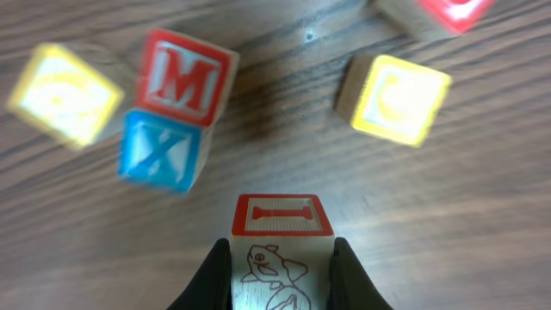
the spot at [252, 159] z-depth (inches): 5.9
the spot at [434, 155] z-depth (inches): 5.9
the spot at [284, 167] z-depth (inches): 5.9
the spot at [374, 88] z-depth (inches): 4.2
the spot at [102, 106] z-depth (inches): 4.2
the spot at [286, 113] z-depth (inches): 5.5
